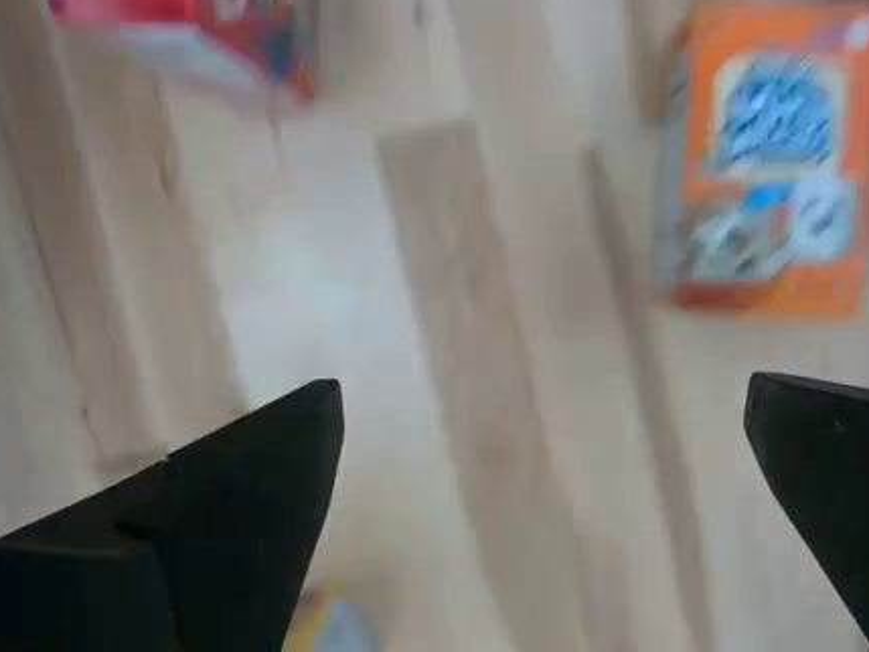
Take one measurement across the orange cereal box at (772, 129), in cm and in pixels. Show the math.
Real size ≈ 11.7 cm
Edge pixels: (758, 312), (782, 5)
Apparent size = sqrt((782 - 758)^2 + (312 - 5)^2) = 308 px
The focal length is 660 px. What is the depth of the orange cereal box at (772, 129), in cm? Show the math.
Depth = focal length * real size / apparent size = 660 * 11.7 / 308 = 25.1 cm
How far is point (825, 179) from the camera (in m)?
0.250
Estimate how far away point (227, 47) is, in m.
0.200
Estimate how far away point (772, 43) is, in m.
0.248
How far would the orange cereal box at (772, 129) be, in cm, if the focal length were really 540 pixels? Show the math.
Depth = focal length * real size / apparent size = 540 * 11.7 / 308 = 20.5 cm
